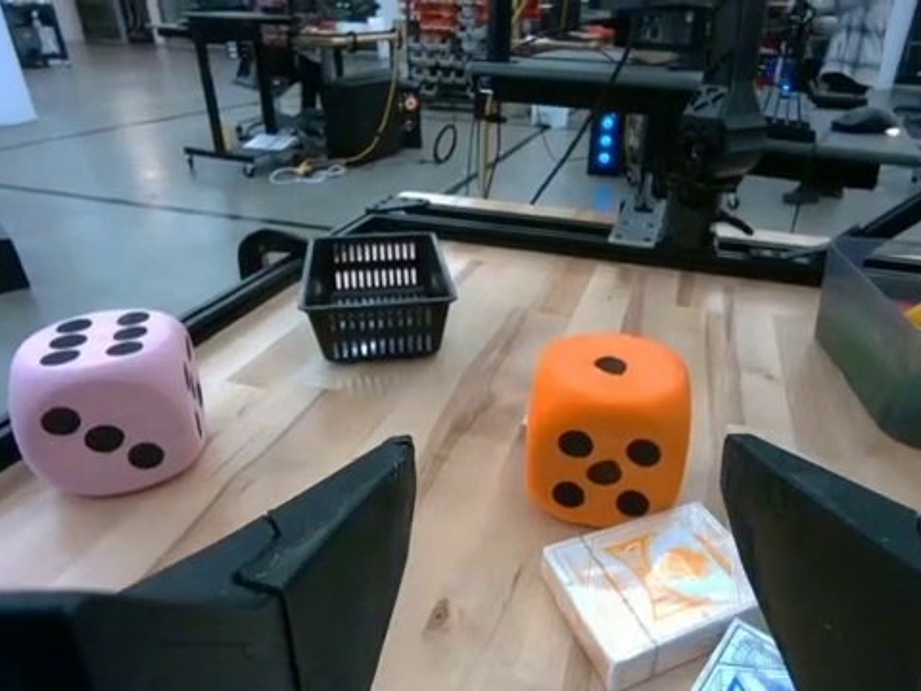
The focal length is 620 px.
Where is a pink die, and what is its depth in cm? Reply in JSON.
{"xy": [104, 386], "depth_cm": 31.0}
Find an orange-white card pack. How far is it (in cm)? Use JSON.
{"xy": [647, 578], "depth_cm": 28.0}
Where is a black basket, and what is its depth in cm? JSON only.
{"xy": [352, 285], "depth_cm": 57.7}
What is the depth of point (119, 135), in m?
4.905
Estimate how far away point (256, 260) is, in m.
0.625
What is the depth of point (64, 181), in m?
3.861
